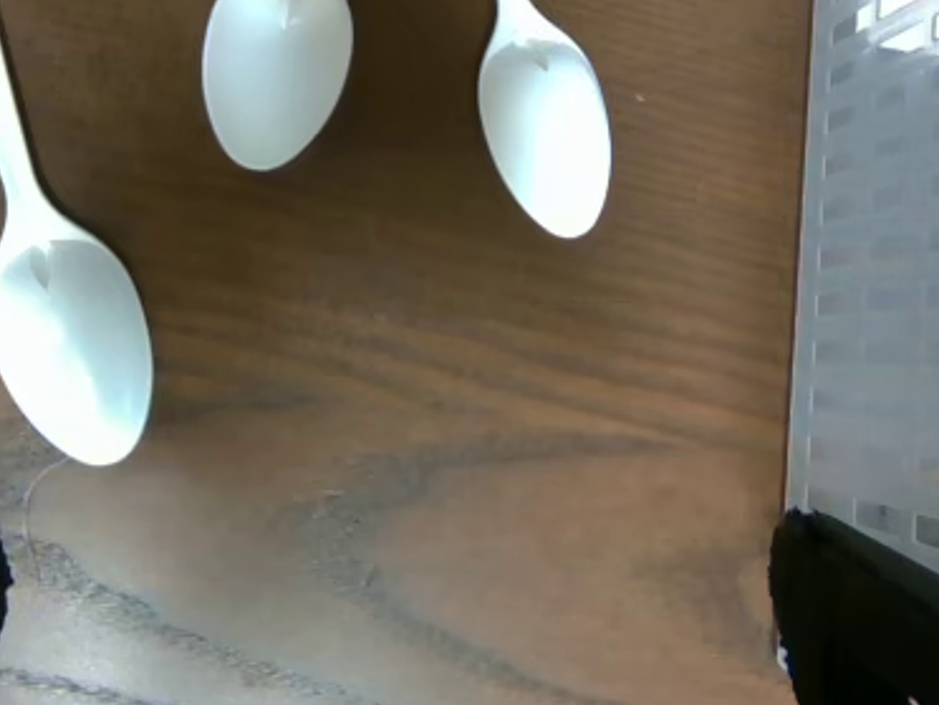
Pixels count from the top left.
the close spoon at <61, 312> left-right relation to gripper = left
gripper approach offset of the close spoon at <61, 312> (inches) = 4
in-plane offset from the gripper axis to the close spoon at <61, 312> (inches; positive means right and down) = -3, 1
